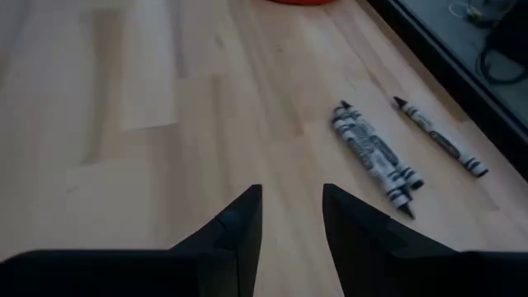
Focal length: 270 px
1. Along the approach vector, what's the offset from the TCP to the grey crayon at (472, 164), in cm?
~8.9 centimeters
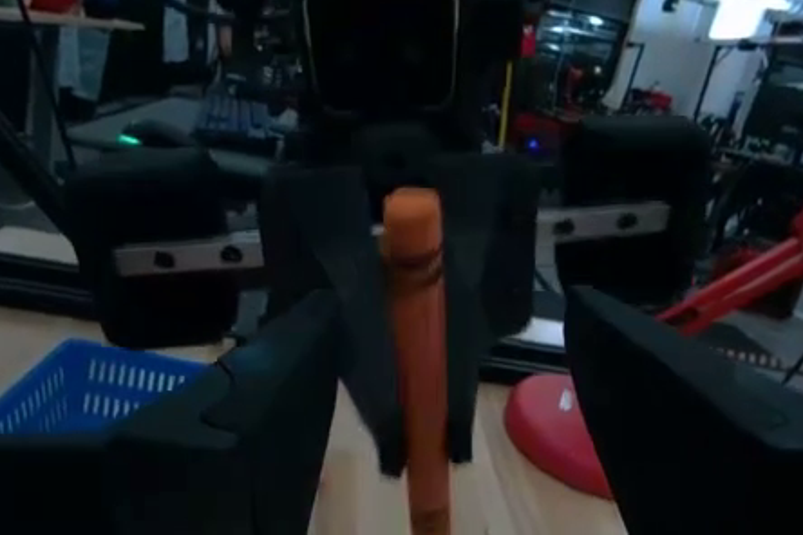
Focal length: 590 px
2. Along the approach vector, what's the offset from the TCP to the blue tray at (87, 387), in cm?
~24.7 centimeters
